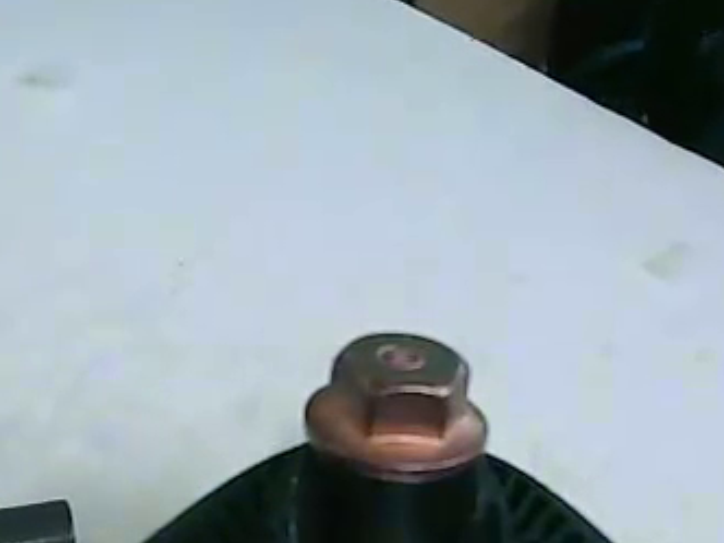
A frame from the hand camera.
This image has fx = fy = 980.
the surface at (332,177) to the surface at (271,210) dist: 3.5 centimetres.
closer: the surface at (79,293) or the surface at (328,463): The surface at (328,463).
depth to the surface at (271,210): 35.2 centimetres.
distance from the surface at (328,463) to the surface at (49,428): 16.6 centimetres.
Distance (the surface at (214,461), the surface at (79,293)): 7.5 centimetres.
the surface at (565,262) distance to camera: 36.1 centimetres.
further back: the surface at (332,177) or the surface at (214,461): The surface at (332,177).
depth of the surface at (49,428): 26.0 centimetres.
